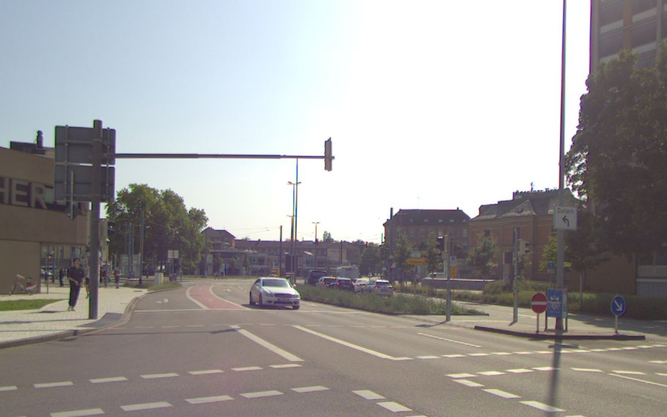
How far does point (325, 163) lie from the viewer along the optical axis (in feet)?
68.0

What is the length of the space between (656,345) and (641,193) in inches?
858

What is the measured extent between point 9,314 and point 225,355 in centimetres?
999

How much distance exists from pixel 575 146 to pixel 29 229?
3508 centimetres

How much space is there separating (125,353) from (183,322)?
6120 millimetres

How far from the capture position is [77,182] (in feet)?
58.6

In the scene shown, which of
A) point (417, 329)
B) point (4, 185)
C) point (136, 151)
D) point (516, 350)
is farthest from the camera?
point (4, 185)

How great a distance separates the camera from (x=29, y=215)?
1181 inches

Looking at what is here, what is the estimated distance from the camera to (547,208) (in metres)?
18.1

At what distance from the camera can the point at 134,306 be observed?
21484 millimetres

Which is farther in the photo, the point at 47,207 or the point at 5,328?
the point at 47,207

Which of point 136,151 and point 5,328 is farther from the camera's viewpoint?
point 136,151

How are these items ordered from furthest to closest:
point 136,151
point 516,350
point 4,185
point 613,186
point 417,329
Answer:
point 613,186 → point 4,185 → point 136,151 → point 417,329 → point 516,350

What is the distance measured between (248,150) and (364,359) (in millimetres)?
11733

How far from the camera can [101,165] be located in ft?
59.4

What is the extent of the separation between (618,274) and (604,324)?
37989mm

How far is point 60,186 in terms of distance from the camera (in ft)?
57.8

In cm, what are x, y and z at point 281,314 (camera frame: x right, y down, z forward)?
(-175, 340, 1817)

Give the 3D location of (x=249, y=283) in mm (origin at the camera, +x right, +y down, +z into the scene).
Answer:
(-4302, 3625, 27696)

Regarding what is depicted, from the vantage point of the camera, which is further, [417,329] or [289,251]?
[289,251]

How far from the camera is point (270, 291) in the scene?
81.2 ft

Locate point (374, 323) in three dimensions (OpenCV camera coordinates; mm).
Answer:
(1207, 3295, 16429)

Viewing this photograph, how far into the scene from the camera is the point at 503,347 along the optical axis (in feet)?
38.3
